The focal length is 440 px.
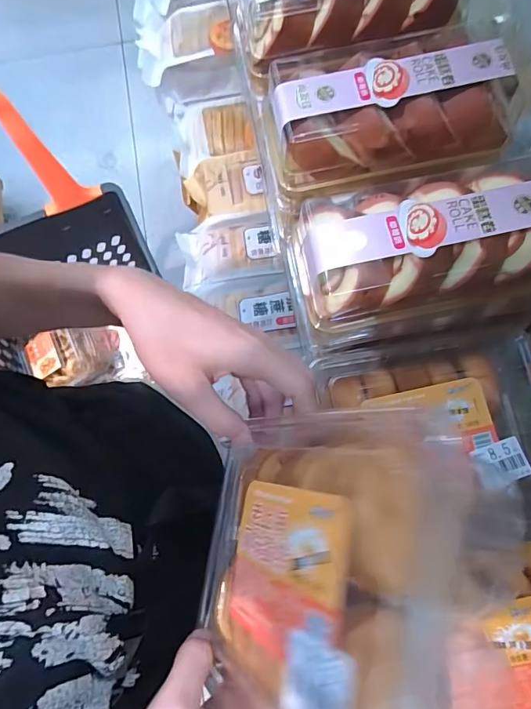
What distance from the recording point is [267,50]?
0.389m

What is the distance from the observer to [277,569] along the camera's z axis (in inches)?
8.06

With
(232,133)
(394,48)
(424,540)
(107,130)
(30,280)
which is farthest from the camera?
(107,130)

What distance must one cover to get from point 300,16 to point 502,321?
30.4 centimetres

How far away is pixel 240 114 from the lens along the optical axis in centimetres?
73.5

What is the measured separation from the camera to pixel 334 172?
1.193ft

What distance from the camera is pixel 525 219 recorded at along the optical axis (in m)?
0.300

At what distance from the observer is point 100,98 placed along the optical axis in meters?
1.542

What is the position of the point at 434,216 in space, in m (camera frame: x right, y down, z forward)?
(0.120, -0.098, 0.308)

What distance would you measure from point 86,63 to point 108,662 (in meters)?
1.845

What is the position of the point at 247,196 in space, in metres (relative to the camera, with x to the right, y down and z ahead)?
(-0.026, -0.246, 0.690)

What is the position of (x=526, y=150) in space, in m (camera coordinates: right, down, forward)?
(0.229, -0.178, 0.377)

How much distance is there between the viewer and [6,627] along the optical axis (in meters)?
0.216

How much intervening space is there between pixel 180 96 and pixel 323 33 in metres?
0.435

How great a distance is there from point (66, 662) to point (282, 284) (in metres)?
0.499

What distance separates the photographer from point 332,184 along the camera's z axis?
37.2cm

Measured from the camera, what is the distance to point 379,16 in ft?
1.249

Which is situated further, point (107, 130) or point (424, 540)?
point (107, 130)

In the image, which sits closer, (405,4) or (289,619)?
(289,619)

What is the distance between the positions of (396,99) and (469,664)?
41.3 centimetres

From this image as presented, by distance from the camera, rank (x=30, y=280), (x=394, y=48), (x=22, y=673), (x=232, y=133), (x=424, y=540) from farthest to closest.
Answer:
1. (x=232, y=133)
2. (x=394, y=48)
3. (x=30, y=280)
4. (x=22, y=673)
5. (x=424, y=540)

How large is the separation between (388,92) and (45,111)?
1747mm

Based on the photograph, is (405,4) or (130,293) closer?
(130,293)
